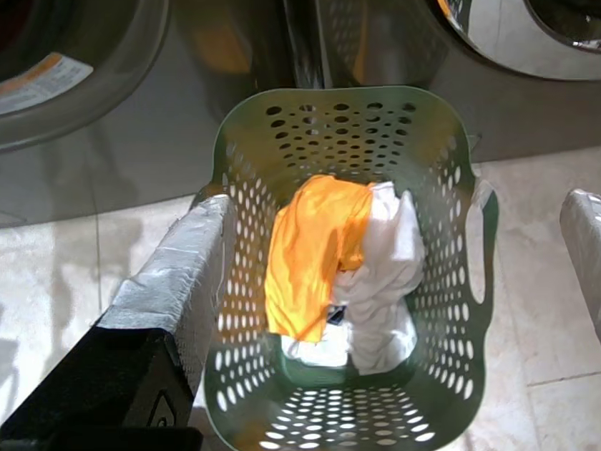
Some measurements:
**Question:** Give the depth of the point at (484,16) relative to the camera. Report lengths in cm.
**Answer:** 39.5 cm

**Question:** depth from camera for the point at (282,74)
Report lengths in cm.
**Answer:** 55.4 cm

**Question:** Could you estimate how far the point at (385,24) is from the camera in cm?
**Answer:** 42.2 cm

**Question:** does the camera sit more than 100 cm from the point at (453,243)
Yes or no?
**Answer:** no

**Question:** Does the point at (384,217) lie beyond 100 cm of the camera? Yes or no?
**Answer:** no

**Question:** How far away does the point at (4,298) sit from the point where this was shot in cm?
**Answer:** 83.7 cm

